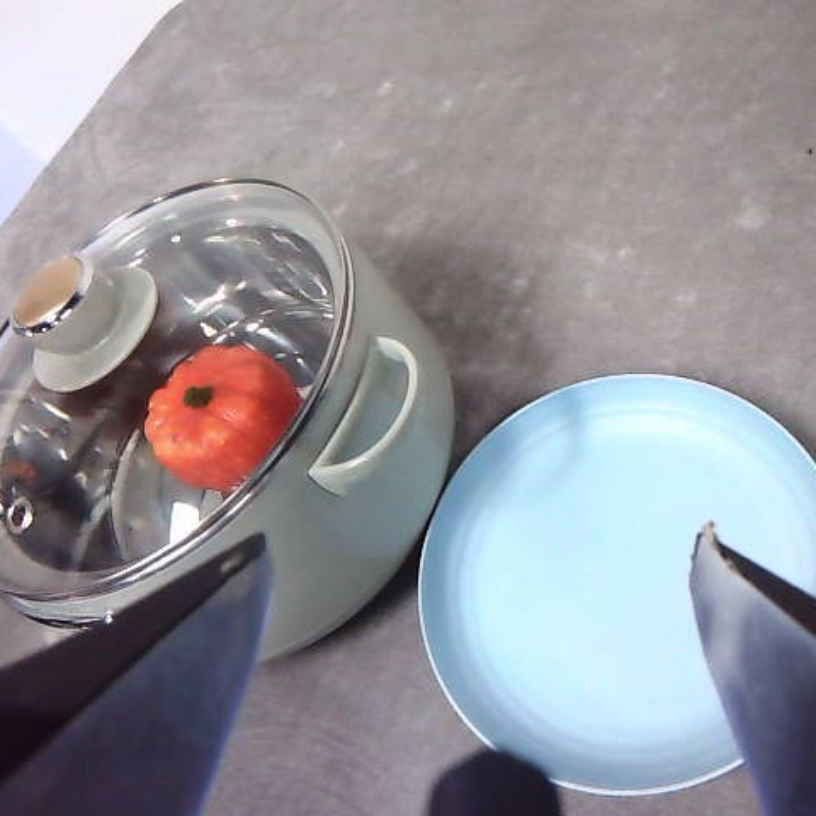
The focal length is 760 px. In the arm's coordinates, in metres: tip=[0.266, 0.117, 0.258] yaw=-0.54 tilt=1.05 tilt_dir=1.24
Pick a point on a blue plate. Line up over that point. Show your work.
Blue plate: pixel (558, 621)
Where the gripper would land: (668, 792)
Error right in the image ≈ -0.045 m
Error up in the image ≈ 0.080 m
Image right, in the arm's axes = (cos(yaw), sin(yaw)) = (cos(-0.54), sin(-0.54)) = (0.858, -0.514)
Image up, in the arm's axes = (-sin(yaw), cos(yaw)) = (0.514, 0.858)
Move = error right × image right + error up × image up = -0.045 × (0.858, -0.514) + 0.080 × (0.514, 0.858) = (0.003, 0.092) m
Target = tip + move = (0.266, 0.117) + (0.003, 0.092) = (0.269, 0.209) m
Length of the move = √(0.003² + 0.092²) = 0.092 m
Lined up before the move (within 0.02 m)? 0.092 ≥ 0.02, so no
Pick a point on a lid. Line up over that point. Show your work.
Lid: pixel (63, 505)
Where the gripper would land: (668, 792)
Error right in the image ≈ -0.288 m
Error up in the image ≈ 0.140 m
Image right, in the arm's axes = (cos(yaw), sin(yaw)) = (cos(-0.54), sin(-0.54)) = (0.858, -0.514)
Image up, in the arm's axes = (-sin(yaw), cos(yaw)) = (0.514, 0.858)
Move = error right × image right + error up × image up = -0.288 × (0.858, -0.514) + 0.140 × (0.514, 0.858) = (-0.175, 0.268) m
Target = tip + move = (0.266, 0.117) + (-0.175, 0.268) = (0.091, 0.385) m
Length of the move = √((-0.175)² + 0.268²) = 0.320 m
Lined up before the move (within 0.02 m)? 0.320 ≥ 0.02, so no
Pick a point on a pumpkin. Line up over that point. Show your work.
Pumpkin: pixel (225, 407)
Where the gripper would land: (668, 792)
Error right in the image ≈ -0.187 m
Error up in the image ≈ 0.171 m
Image right, in the arm's axes = (cos(yaw), sin(yaw)) = (cos(-0.54), sin(-0.54)) = (0.858, -0.514)
Image up, in the arm's axes = (-sin(yaw), cos(yaw)) = (0.514, 0.858)
Move = error right × image right + error up × image up = -0.187 × (0.858, -0.514) + 0.171 × (0.514, 0.858) = (-0.073, 0.243) m
Target = tip + move = (0.266, 0.117) + (-0.073, 0.243) = (0.193, 0.360) m
Length of the move = √((-0.073)² + 0.243²) = 0.254 m
Lined up before the move (within 0.02 m)? 0.254 ≥ 0.02, so no
